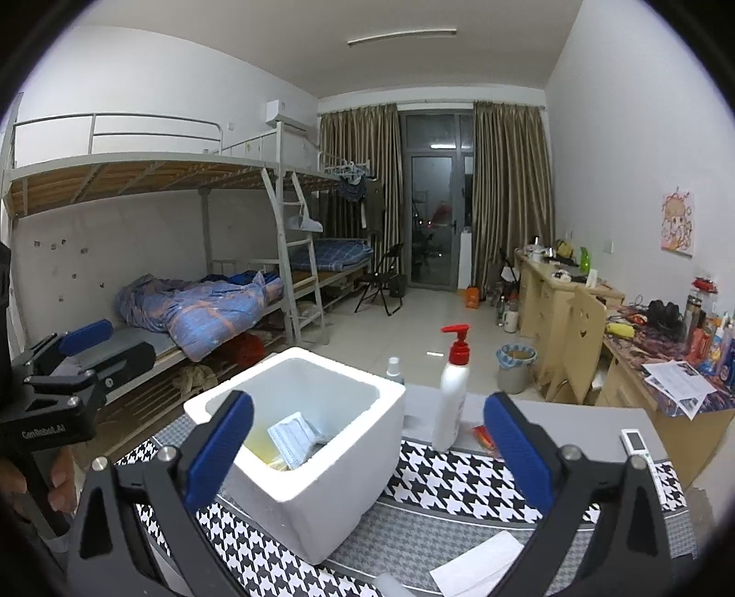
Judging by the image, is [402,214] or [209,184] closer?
[209,184]

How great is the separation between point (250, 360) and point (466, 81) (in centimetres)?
420.7

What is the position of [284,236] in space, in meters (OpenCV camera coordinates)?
(-0.583, -0.528, 1.847)

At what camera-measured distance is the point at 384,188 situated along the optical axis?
3.65m

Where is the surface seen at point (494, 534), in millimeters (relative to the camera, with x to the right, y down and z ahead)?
(153, 269, 236)

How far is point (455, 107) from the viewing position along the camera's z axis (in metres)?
2.98

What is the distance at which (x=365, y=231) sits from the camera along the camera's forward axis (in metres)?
3.81

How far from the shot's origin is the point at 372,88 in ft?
10.54

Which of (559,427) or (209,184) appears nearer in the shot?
(559,427)

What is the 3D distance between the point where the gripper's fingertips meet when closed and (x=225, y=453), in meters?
0.07

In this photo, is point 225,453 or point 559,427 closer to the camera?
point 225,453

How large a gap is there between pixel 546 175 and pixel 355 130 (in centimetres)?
273.7

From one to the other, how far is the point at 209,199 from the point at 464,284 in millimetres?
3344

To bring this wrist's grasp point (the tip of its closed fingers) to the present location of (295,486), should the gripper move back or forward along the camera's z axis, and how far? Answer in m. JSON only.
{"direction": "forward", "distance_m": 0.038}

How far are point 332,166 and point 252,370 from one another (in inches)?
159.25

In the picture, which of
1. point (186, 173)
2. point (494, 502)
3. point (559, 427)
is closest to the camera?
point (494, 502)

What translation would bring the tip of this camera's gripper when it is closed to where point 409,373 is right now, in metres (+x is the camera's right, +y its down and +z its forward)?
(0.290, 0.393, 1.840)

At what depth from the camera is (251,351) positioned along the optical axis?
187.7cm

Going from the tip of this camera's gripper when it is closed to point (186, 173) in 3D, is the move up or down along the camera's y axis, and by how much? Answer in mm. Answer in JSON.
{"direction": "up", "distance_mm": 991}

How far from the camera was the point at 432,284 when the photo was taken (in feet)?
13.27

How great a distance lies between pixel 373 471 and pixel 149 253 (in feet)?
8.09

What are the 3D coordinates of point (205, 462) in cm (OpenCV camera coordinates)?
(-4.9, 4.5, 6.6)

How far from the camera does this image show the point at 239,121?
235.4 centimetres

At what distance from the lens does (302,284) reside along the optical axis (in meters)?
2.09

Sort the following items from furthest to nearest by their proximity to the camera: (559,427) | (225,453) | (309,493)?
(559,427) > (309,493) > (225,453)

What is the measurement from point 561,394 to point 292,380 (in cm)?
143.2

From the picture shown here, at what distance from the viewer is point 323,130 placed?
3.68 meters
